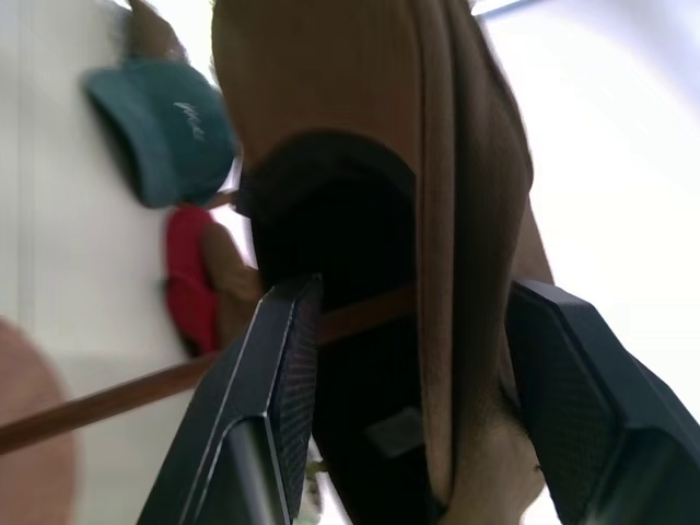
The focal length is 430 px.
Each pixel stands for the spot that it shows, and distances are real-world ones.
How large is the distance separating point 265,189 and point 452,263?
0.084m

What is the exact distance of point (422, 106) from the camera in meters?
0.070

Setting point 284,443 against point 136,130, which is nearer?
point 284,443

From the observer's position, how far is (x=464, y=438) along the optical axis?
7.9 centimetres

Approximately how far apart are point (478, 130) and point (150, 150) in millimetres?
475

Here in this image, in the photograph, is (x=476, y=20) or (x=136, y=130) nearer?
(x=476, y=20)

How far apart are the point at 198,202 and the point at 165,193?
0.066 metres

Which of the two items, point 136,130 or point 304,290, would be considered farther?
point 136,130

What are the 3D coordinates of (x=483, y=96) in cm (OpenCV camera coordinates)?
(2.3, -2.7, 7.0)

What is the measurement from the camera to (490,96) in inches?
2.78

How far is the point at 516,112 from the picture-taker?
0.073 meters

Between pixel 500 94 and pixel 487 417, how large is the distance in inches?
2.21

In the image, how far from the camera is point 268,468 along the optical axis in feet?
0.203

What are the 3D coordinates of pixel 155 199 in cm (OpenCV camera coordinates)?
(-21.8, -7.1, 49.6)

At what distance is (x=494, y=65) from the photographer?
72 millimetres

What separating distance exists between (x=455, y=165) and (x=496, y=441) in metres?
0.051

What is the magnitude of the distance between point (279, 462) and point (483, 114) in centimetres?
6.3

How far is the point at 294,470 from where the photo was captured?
7.0 cm

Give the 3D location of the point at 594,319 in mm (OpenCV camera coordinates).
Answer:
(41, 10, 71)

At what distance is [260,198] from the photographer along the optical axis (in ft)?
0.467

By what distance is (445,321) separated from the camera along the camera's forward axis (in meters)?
0.073
